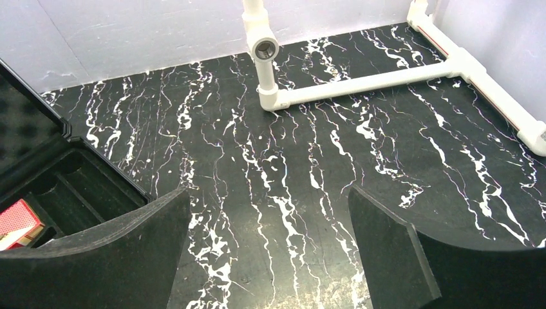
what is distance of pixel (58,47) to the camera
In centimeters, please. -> 54.6 cm.
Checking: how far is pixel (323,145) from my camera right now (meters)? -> 0.450 m.
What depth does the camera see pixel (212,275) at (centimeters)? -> 34.4 cm.
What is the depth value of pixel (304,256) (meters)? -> 0.349 m.
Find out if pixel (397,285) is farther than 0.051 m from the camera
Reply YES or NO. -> YES.
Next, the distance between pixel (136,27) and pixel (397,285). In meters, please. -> 0.626 m.
